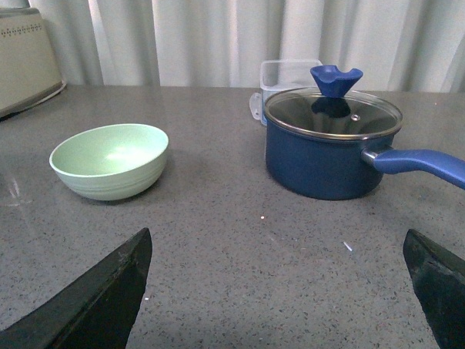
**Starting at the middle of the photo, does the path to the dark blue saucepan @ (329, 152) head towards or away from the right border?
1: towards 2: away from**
1

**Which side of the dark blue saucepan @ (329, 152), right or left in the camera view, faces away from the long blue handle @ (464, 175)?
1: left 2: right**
1

